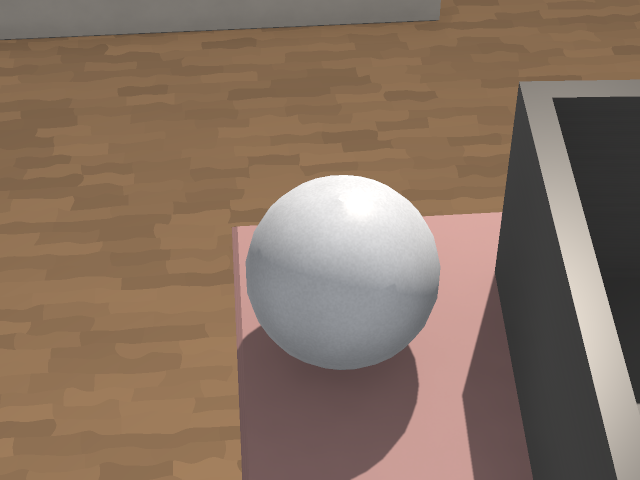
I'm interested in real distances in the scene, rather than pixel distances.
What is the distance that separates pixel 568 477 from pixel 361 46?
1.658 metres

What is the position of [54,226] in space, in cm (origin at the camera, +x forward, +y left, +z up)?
(160.9, 34.3, 1.7)

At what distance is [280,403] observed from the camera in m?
0.364

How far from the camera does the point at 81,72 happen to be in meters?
1.866

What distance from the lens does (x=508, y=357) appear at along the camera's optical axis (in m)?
0.377

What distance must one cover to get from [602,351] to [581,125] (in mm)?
98

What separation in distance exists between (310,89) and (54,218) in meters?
0.439

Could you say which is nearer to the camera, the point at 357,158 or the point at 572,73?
the point at 357,158

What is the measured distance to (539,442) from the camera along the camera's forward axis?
333 mm

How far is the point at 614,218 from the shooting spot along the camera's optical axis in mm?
380

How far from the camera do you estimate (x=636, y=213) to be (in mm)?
378

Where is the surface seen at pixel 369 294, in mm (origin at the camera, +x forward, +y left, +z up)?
(337, -13, -15)

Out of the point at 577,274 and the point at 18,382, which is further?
the point at 18,382

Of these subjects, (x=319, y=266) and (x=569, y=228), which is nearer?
(x=569, y=228)

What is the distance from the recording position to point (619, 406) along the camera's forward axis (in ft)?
0.871

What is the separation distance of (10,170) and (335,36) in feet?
1.819

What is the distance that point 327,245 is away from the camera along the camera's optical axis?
33.7 centimetres

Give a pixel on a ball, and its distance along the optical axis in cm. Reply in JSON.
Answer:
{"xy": [342, 272], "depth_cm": 33.5}
